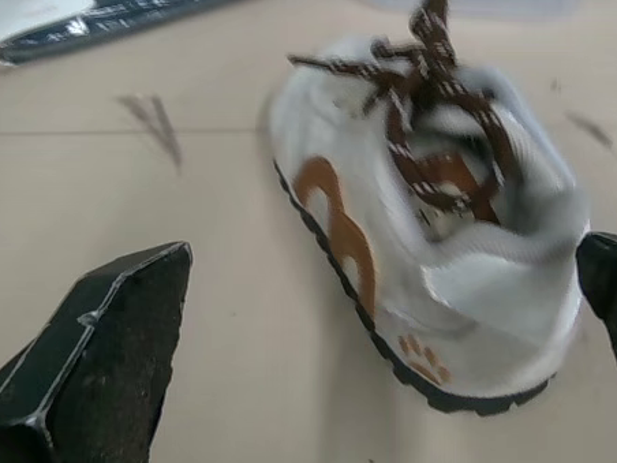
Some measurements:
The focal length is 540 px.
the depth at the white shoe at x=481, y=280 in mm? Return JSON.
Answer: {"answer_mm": 119}
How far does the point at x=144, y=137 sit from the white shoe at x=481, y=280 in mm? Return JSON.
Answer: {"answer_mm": 169}
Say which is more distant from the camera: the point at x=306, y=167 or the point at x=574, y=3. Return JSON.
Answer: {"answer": "point at x=574, y=3"}
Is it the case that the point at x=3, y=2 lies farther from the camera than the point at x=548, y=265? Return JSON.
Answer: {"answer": true}
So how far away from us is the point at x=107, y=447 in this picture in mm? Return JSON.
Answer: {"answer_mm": 70}
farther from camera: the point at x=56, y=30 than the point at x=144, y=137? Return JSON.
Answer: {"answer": true}
